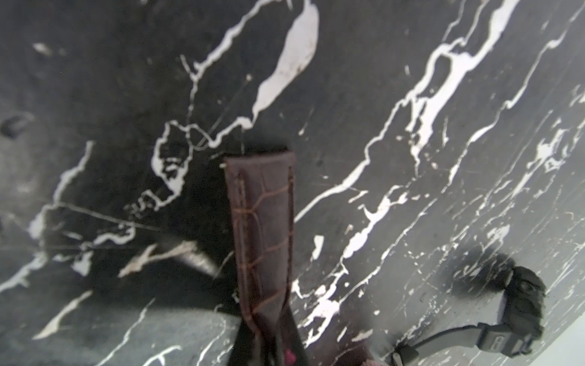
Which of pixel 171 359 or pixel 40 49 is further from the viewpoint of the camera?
pixel 171 359

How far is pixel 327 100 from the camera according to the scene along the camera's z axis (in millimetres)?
69

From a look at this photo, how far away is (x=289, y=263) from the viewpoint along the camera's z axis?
8.2 centimetres

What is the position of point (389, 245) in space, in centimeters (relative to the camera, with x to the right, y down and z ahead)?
(4.2, 2.6, 11.9)

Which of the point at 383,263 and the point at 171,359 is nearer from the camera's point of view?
the point at 171,359

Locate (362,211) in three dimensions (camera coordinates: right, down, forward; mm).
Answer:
(26, 10, 98)

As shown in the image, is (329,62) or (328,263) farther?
(328,263)

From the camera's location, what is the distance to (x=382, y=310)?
14.7 centimetres

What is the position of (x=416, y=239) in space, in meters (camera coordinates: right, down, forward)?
(0.059, 0.025, 0.128)

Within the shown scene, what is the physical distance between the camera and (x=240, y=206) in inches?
2.61

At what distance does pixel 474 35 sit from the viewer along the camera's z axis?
0.276 feet

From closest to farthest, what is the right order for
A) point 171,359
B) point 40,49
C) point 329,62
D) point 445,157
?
point 40,49
point 329,62
point 171,359
point 445,157

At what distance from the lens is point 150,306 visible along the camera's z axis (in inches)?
2.86

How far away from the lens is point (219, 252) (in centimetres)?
7.5

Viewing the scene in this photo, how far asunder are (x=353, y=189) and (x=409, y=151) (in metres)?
0.025

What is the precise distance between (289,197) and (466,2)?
75mm

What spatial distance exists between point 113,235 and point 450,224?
0.146 meters

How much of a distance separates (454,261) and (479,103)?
9.8 centimetres

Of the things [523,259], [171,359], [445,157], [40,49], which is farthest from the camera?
[523,259]

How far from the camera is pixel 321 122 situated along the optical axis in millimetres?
71

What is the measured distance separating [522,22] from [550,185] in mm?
132

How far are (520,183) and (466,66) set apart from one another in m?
0.101

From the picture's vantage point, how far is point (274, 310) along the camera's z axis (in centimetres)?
8.2
